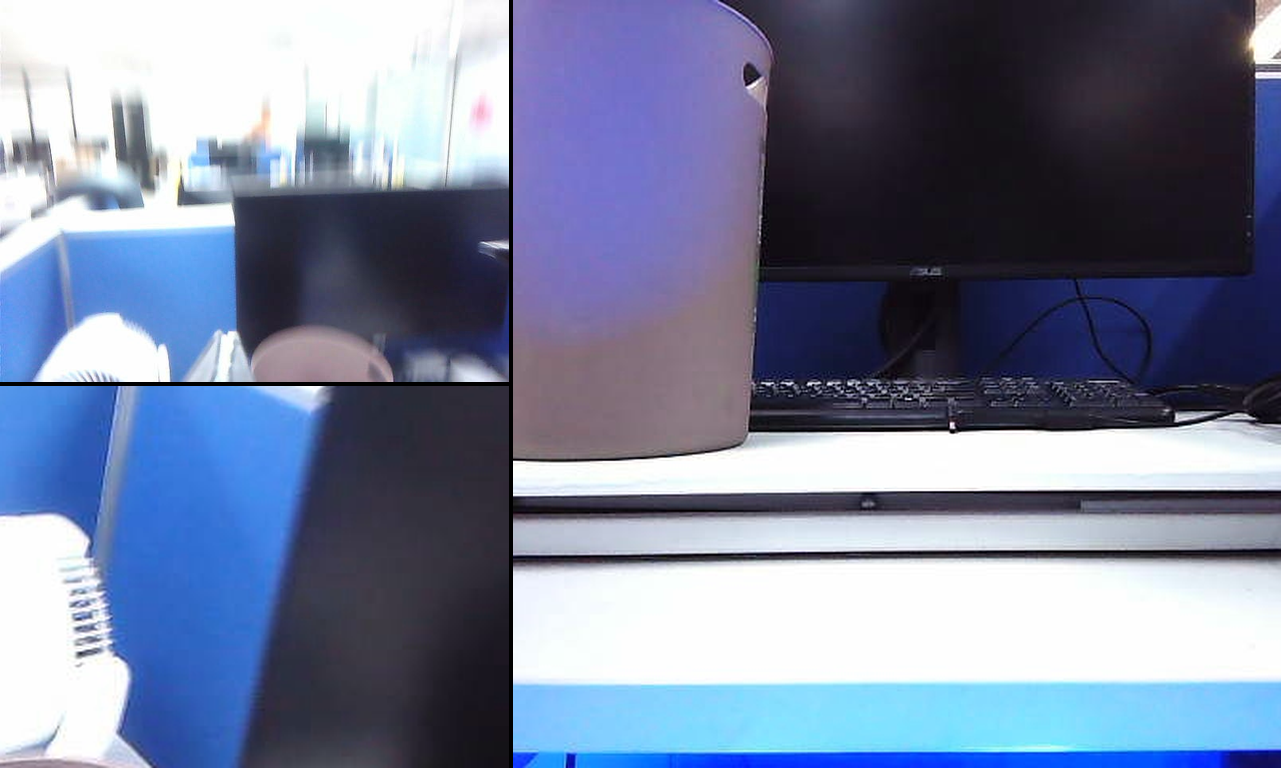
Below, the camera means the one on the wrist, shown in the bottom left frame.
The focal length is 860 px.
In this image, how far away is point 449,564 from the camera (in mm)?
455

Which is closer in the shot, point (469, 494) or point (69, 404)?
point (469, 494)

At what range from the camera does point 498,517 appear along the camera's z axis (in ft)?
1.408

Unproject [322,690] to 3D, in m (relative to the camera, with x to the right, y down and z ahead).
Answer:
(0.041, 0.069, 0.539)

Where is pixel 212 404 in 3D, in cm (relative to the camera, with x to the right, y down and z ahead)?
(-3.8, -15.6, 78.2)

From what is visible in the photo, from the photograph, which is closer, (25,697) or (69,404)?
(25,697)

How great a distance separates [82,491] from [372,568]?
486 mm

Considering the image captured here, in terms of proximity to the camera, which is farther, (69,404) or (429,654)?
(69,404)

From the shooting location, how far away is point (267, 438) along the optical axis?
2.422ft

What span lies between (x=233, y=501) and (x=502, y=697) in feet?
1.251

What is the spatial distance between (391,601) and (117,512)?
49.1 cm

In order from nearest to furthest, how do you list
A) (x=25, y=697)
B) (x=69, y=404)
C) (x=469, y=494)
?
(x=469, y=494)
(x=25, y=697)
(x=69, y=404)

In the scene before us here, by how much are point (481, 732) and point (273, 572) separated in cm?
31.7

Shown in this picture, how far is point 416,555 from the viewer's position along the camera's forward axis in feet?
1.534

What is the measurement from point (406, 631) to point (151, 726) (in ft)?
1.654

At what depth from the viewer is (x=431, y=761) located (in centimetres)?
49.0

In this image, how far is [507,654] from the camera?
17.42 inches

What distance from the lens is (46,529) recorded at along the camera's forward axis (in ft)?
2.393

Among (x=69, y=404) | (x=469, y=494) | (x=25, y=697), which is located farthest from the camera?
(x=69, y=404)

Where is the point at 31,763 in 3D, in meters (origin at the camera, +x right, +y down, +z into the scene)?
(-0.117, 0.098, 0.447)

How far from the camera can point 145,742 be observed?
0.941 m

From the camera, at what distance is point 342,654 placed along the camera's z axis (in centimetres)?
52.0

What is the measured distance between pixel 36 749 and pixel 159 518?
263 mm
